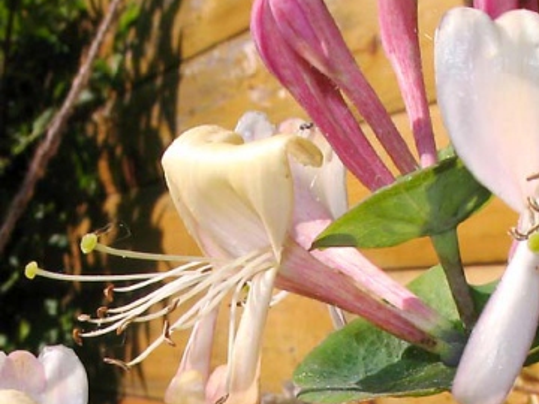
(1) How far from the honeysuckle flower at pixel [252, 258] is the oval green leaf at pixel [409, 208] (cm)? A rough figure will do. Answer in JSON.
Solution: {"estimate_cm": 3}
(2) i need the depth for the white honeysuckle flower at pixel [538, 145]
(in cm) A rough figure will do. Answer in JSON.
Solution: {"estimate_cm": 20}
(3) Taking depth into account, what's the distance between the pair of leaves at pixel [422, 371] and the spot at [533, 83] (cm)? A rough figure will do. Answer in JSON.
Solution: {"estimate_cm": 6}
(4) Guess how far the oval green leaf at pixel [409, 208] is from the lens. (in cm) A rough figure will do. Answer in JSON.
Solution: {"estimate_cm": 21}
